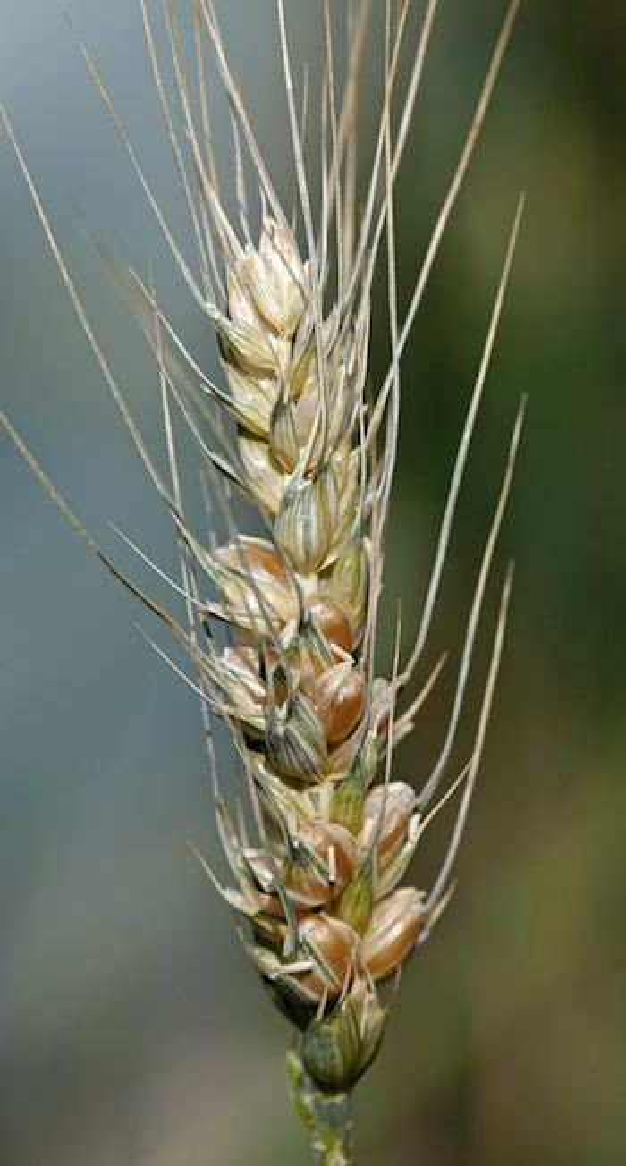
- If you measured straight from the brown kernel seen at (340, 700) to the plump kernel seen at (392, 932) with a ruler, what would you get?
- ~1.7 cm
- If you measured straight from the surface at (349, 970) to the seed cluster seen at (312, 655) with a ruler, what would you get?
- ~2.1 cm
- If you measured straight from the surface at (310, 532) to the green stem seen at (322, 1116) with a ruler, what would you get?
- ~4.1 cm
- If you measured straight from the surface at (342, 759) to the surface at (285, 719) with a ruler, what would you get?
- ~0.6 cm
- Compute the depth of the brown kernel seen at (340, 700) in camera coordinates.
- ~6.8 cm
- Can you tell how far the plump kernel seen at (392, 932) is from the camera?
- ~7.0 cm
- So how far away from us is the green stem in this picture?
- ~7.1 cm
